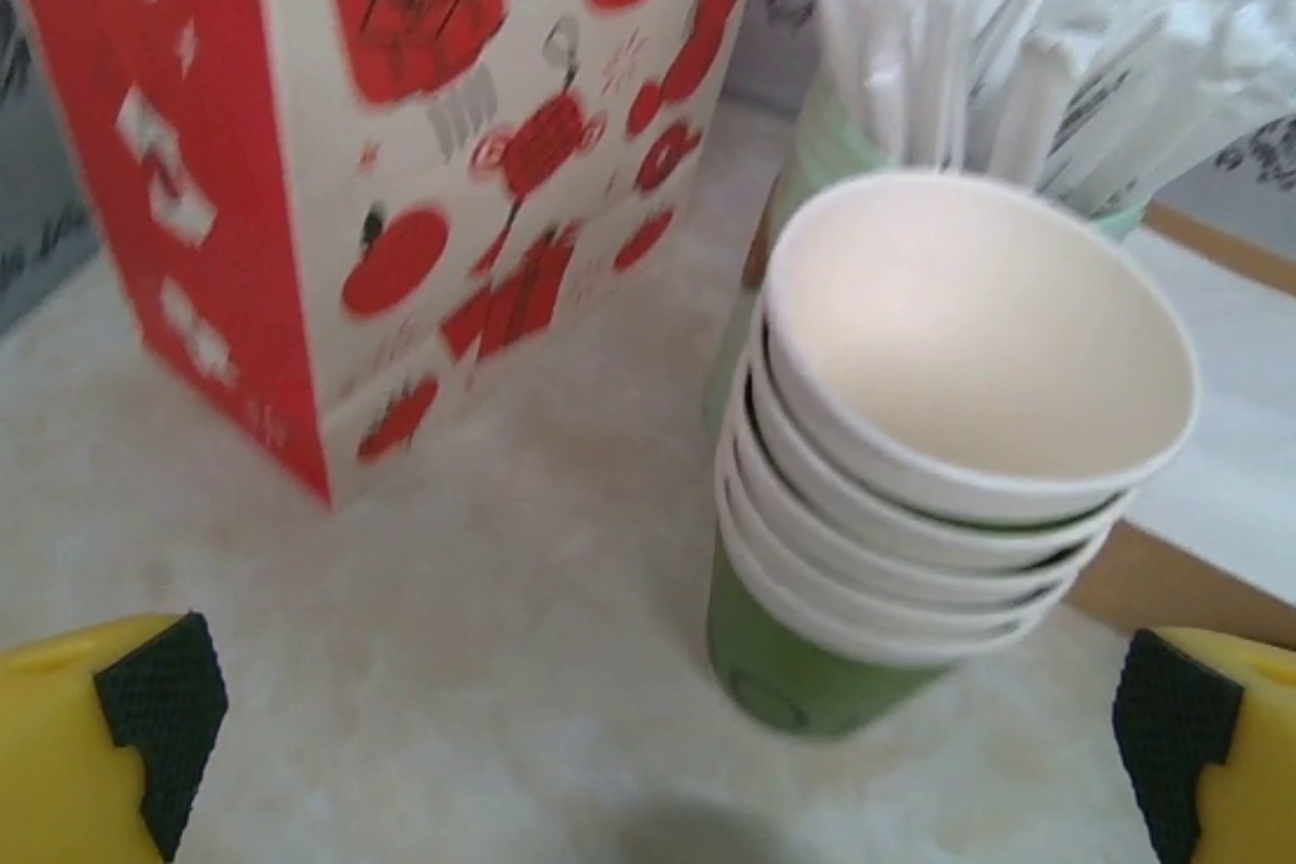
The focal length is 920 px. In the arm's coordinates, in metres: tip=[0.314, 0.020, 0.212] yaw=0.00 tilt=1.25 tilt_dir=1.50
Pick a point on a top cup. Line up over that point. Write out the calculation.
Top cup: pixel (974, 353)
Where the gripper would land: below the image
Offset right in the image ≈ 0.090 m
Offset up in the image ≈ 0.116 m
Image right, in the arm's axes = (cos(yaw), sin(yaw)) = (cos(0.00), sin(0.00)) = (1.000, 0.000)
Image up, in the arm's axes = (-sin(yaw), cos(yaw)) = (0.000, 1.000)
Move = offset right * image right + offset up * image up = 0.090 * (1.000, 0.000) + 0.116 * (0.000, 1.000) = (0.090, 0.116) m
Target = tip + move = (0.314, 0.020) + (0.090, 0.116) = (0.404, 0.136) m
Distance to move = sqrt(0.090^2 + 0.116^2) = 0.147 m
Lined up before moving (within 0.02 m)? 0.147 >= 0.02, so no
